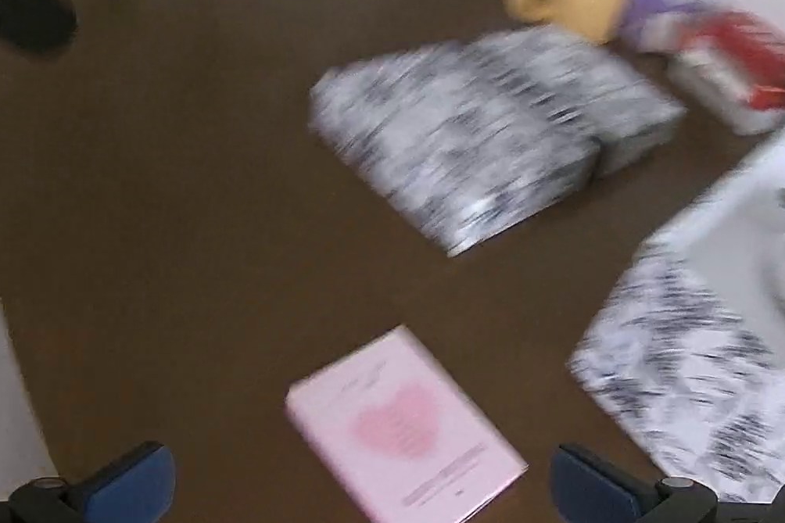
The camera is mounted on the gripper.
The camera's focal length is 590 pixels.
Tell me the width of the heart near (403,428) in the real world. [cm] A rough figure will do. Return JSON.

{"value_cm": 4}

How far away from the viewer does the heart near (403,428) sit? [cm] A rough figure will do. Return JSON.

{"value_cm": 25}

